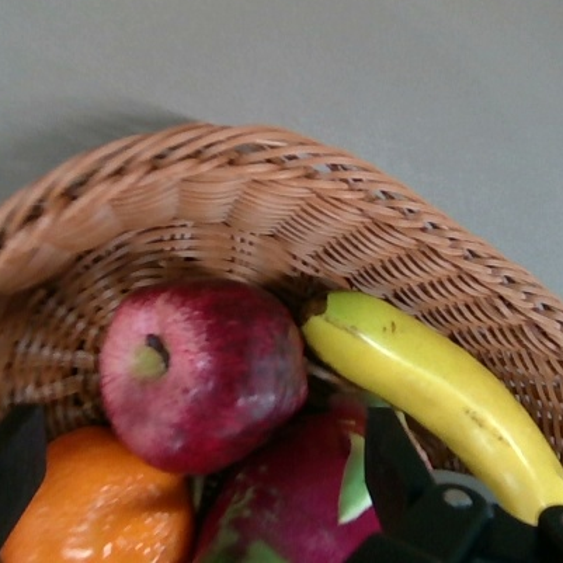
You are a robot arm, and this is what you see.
To center the dark red apple at (198, 374) on the gripper's axis, what sideways and vertical motion is required?
Answer:
0.1 in to the left and 0.6 in up in the gripper's own frame.
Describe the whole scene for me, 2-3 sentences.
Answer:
A woven wicker basket sits on a plain grey surface with several pieces of fruit in it: a red apple, a banana, an orange citrus fruit and a magenta fruit with green parts. Black gripper parts show at the lower left and lower right, in front of the fruit.
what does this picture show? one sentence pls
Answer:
A wrist or gripper camera view of assorted fruit in a wicker basket on a grey surface.
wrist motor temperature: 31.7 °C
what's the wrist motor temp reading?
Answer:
31.7 °C
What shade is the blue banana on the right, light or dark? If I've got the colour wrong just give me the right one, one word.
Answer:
Yellow
